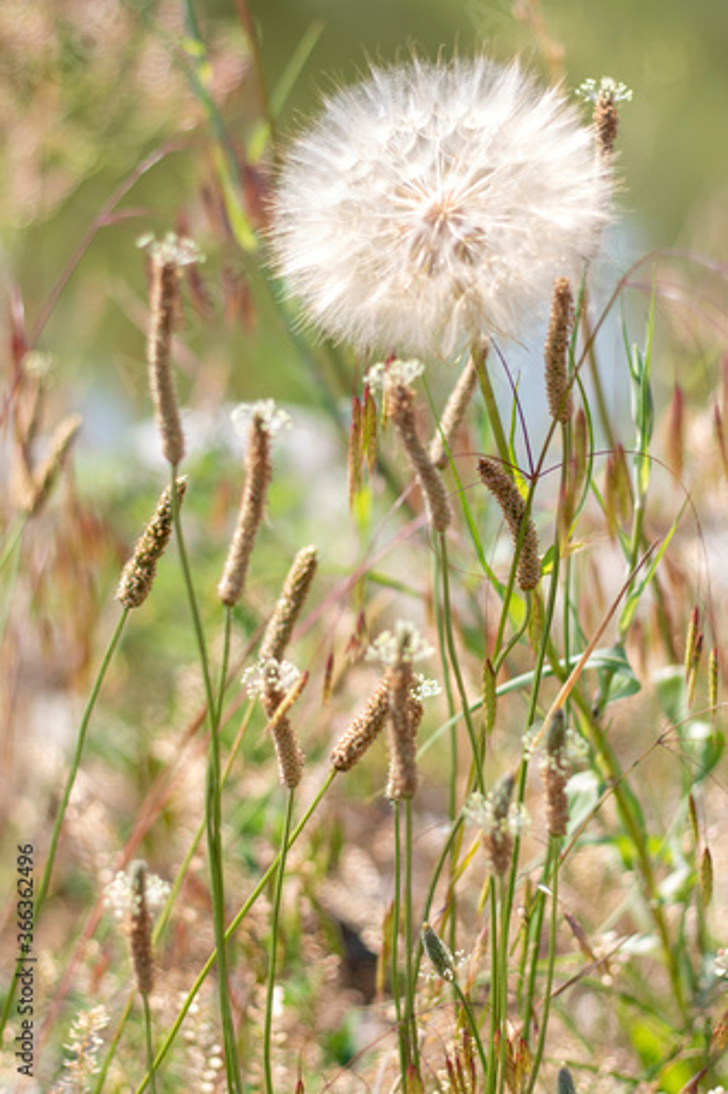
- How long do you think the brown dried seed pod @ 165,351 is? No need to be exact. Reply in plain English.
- Judging from the image, the brown dried seed pod @ 165,351 is about 2 inches long.
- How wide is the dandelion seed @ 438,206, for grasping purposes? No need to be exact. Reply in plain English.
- To fit around the dandelion seed @ 438,206, the fingers should spread 3 inches.
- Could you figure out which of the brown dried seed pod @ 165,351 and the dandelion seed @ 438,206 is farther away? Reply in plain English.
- Of the brown dried seed pod @ 165,351 and the dandelion seed @ 438,206, the more distant from the viewpoint is the dandelion seed.
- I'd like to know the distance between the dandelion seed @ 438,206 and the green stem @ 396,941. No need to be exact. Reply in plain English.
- The Euclidean distance from the dandelion seed @ 438,206 to the green stem @ 396,941 measures 7 inches.
